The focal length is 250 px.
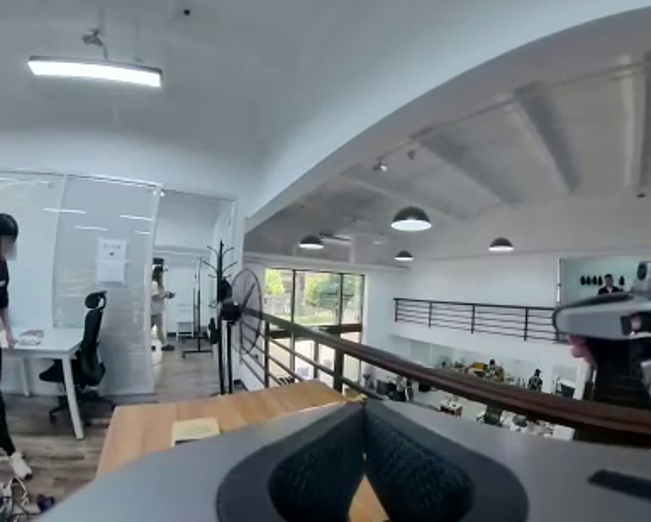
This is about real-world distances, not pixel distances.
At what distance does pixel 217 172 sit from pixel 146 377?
8.600 feet

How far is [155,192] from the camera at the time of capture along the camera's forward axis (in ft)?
9.175

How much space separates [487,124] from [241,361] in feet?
15.467

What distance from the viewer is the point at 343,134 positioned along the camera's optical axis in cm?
158.3

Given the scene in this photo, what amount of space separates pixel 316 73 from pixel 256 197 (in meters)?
1.626

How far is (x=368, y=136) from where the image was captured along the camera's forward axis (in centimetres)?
142.1

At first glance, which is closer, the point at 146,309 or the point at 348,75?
the point at 348,75

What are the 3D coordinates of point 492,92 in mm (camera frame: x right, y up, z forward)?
(699, 765, 876)

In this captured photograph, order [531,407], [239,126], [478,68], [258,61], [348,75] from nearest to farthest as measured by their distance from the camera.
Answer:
[531,407]
[478,68]
[348,75]
[258,61]
[239,126]

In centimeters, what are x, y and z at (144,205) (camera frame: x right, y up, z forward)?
(-211.3, 66.4, 273.0)

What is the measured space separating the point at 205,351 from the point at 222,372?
215.5cm

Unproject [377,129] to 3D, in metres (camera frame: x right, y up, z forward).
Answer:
(0.273, 0.744, 1.344)

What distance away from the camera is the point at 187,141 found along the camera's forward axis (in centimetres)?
297.2

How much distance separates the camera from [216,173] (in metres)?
3.168

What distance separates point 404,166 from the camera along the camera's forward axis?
4.391 meters

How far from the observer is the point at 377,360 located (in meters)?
1.132

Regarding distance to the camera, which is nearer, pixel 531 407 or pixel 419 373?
pixel 531 407

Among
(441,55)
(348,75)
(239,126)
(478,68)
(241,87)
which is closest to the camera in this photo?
(478,68)

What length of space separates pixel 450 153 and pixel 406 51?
311.9cm

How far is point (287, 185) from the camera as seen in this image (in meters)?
2.300

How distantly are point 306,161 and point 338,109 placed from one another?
1.689 feet

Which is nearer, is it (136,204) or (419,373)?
(419,373)

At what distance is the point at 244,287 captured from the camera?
2.378 m
